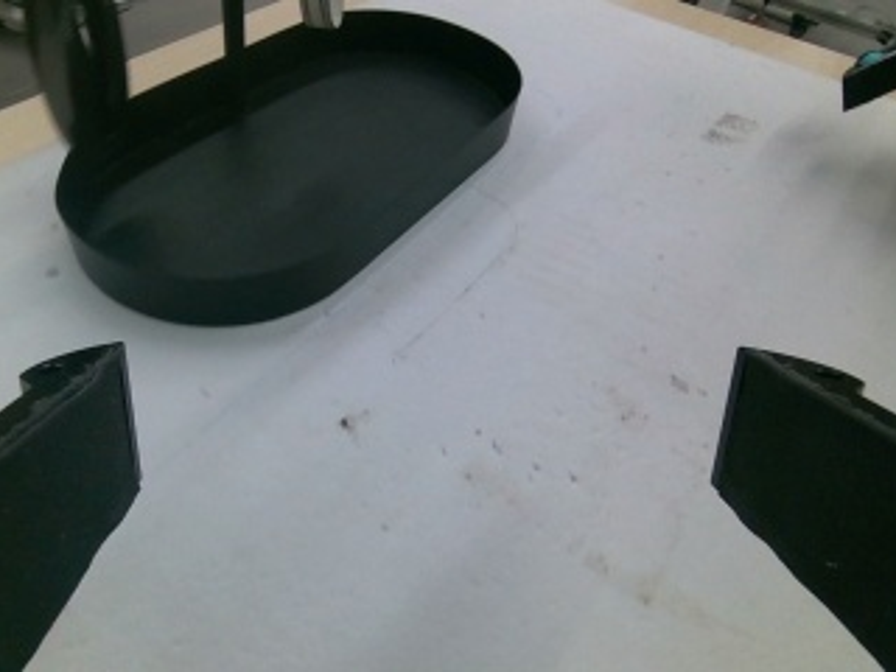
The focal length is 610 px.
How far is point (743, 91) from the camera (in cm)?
45.0
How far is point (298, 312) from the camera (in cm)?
27.4
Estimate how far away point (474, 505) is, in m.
0.221
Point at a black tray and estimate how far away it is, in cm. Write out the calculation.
Location: (247, 177)
Edge pixels: (68, 159), (466, 174)
Span in pixels = √((466 − 68)² + (174 − 159)²) = 398 px
Real span ≈ 20.3 cm
Depth = focal length × real span / span in pixels = 610 × 20.3 / 398 = 31.1 cm
